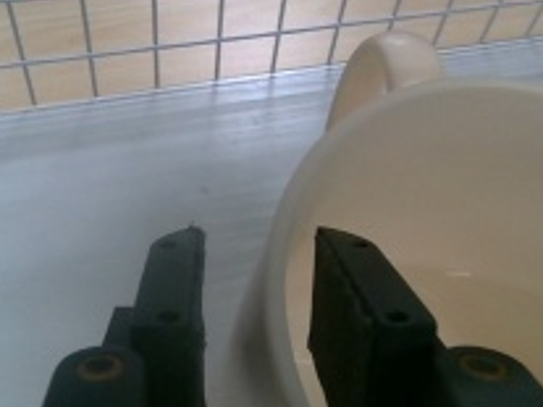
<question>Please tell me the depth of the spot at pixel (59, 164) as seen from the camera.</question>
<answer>20.2 cm.</answer>
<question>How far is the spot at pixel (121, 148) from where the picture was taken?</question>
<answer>21.1 cm.</answer>
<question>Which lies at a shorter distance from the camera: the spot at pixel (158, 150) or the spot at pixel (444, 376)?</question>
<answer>The spot at pixel (444, 376).</answer>
